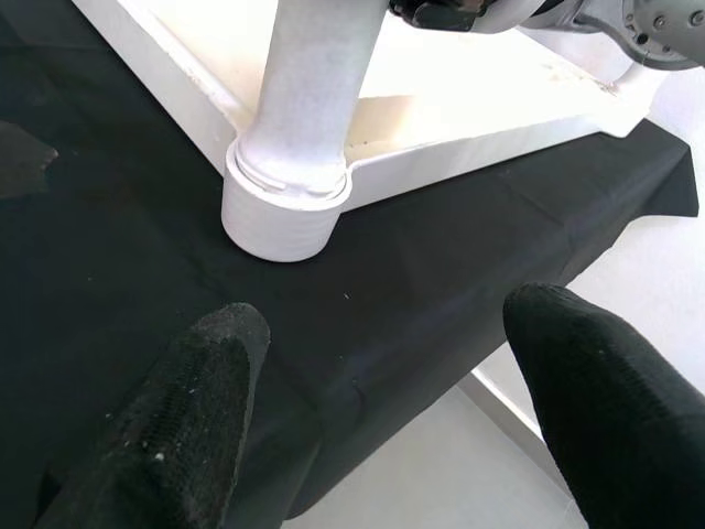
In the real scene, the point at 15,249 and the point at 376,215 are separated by 6.9 inches, point to point.
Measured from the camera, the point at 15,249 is 6.8 inches away.
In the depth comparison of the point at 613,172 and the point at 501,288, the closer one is the point at 501,288.
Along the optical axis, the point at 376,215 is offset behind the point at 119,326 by 4.0 inches.
